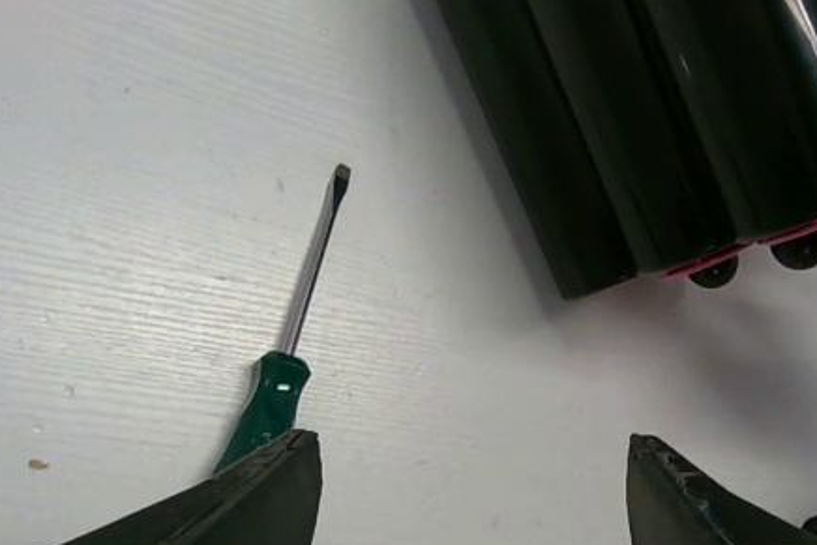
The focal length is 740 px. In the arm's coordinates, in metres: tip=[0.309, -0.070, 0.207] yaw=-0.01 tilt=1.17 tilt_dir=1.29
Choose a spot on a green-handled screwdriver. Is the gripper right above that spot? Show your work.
Green-handled screwdriver: pixel (283, 375)
Going straight down, the gripper lands at: (246, 483)
Gap right in the picture ≈ 0.007 m
Gap up in the picture ≈ 0.043 m
Picture right, in the arm's axes = (cos(yaw), sin(yaw)) = (cos(-0.01), sin(-0.01)) = (1.000, -0.010)
Picture up, in the arm's axes = (-sin(yaw), cos(yaw)) = (0.010, 1.000)
Move = gap right × picture right + gap up × picture up = 0.007 × (1.000, -0.010) + 0.043 × (0.010, 1.000) = (0.007, 0.043) m
Goal = tip + move = (0.309, -0.070) + (0.007, 0.043) = (0.316, -0.027) m
Length of the move = √(0.007² + 0.043²) = 0.044 m
Lined up (within 0.02 m)? 0.044 ≥ 0.02, so no
